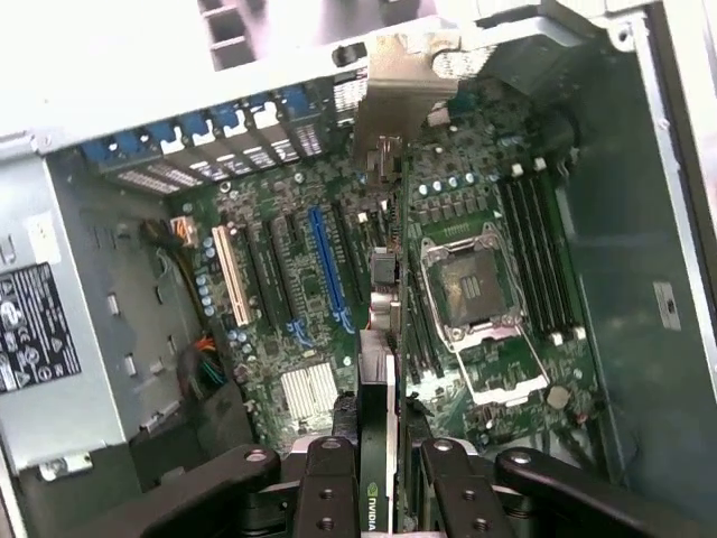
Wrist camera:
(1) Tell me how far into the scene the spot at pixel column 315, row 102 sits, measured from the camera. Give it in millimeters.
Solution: Around 272 millimetres
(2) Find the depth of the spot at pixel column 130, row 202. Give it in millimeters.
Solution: Around 319 millimetres
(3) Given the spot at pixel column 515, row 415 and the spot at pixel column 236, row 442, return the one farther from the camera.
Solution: The spot at pixel column 515, row 415
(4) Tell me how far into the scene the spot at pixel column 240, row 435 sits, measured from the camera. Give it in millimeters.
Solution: Around 342 millimetres
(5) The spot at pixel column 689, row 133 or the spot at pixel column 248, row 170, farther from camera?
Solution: The spot at pixel column 248, row 170
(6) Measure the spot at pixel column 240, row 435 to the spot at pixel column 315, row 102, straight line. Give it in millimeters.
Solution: Around 251 millimetres
